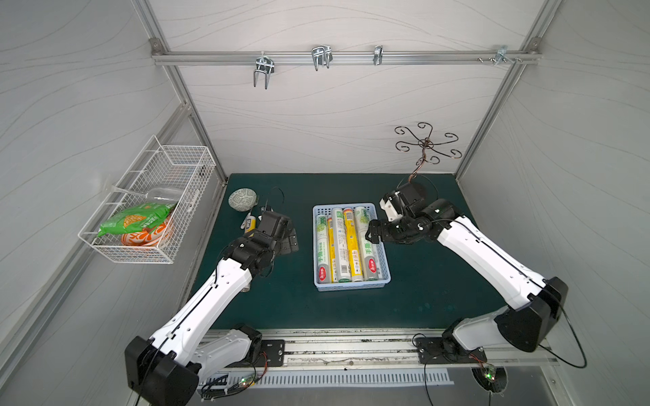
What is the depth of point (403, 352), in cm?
76.2
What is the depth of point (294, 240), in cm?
72.1
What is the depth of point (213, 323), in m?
0.46
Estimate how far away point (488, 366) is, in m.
0.73
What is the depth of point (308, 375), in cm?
71.6
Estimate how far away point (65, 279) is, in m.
0.49
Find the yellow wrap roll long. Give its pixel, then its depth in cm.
(332, 257), 90.7 cm
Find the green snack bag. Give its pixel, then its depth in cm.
(147, 217), 55.6 cm
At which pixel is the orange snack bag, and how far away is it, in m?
(149, 236), 0.635 m
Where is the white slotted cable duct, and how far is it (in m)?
(313, 377), 0.710 m
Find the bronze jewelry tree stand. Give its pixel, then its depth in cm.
(425, 143), 90.4 cm
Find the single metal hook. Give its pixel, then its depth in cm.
(377, 59), 79.6 cm
